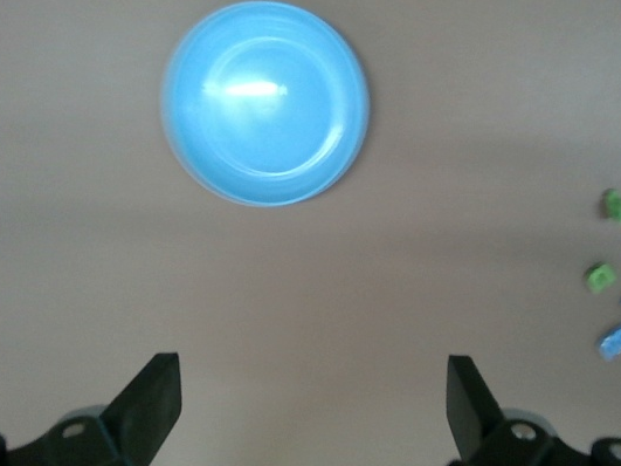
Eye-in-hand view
1. I'd like to know the width of the blue plate at (x=266, y=102).
approximately 206 millimetres
